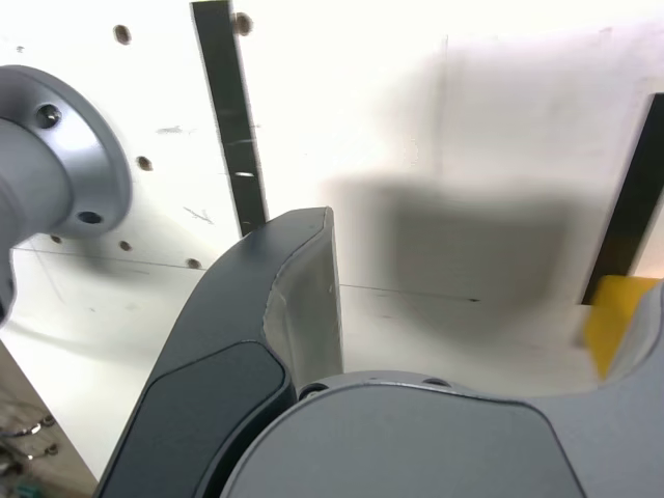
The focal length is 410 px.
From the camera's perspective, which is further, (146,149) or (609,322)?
(146,149)

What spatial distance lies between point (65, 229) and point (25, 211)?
5.2 cm

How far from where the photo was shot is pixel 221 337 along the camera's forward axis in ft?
0.253

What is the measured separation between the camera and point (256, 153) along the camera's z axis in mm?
212

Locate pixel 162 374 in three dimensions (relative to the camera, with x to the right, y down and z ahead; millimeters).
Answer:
(-30, 22, 72)

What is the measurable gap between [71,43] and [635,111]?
10.32 inches

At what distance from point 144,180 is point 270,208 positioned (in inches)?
3.13

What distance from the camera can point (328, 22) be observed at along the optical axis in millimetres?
170

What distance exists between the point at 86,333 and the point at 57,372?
0.303 feet

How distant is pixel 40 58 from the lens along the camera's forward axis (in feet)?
0.698

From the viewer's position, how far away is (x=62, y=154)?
21.7 cm

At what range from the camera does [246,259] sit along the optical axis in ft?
0.318

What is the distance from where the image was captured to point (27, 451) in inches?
92.02

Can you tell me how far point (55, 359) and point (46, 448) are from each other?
99.27 inches

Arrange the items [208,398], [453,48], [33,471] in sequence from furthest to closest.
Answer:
[33,471]
[453,48]
[208,398]

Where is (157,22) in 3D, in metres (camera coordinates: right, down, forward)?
(-0.080, -0.106, 0.187)

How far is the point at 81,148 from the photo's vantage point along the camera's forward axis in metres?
0.219

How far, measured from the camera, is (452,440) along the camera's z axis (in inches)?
2.10

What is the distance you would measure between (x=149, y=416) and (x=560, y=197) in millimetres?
189

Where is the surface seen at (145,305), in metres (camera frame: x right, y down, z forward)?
(-0.138, 0.042, 0.303)

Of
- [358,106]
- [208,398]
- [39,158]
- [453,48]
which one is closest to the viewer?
[208,398]

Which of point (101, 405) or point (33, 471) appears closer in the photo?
point (101, 405)
